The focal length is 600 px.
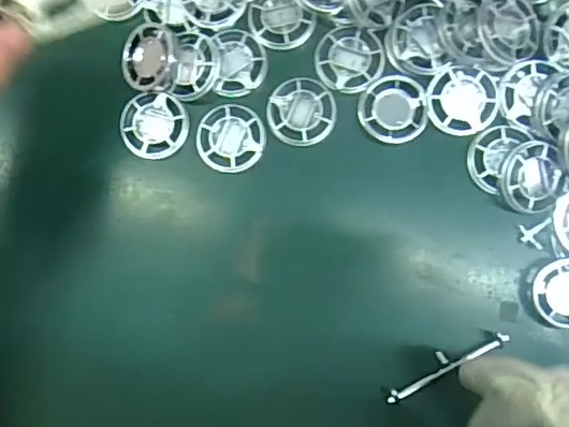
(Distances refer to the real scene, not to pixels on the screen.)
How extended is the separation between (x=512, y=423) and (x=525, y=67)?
19.2 cm

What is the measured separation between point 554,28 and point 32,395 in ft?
1.184

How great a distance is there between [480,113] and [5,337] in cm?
30.7

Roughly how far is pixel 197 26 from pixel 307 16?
0.214 feet

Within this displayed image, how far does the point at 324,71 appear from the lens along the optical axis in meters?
0.349

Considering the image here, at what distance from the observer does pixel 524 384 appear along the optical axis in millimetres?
235

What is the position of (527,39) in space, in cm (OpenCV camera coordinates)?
(13.3, -9.6, 33.1)

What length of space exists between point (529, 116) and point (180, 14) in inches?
8.23

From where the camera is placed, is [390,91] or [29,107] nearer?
[390,91]

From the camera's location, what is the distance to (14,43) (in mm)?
280

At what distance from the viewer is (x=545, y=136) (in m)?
0.328

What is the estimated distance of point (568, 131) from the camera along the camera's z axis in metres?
0.320

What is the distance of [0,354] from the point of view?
1.175 feet

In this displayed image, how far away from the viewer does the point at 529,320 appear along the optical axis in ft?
1.097

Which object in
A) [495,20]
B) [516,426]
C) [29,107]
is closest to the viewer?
[516,426]

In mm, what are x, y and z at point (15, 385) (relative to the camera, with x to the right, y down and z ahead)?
(-158, 101, 354)

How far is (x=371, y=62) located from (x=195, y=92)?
103 mm

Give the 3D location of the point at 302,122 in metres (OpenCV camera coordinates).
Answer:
(0.010, -0.052, 0.346)

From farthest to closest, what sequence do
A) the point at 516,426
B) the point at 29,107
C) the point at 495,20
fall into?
the point at 29,107 > the point at 495,20 > the point at 516,426

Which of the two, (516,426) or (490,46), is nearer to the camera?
(516,426)

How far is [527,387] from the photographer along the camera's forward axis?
23.4 cm

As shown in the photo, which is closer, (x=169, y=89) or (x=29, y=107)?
(x=169, y=89)

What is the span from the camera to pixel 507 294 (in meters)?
0.338
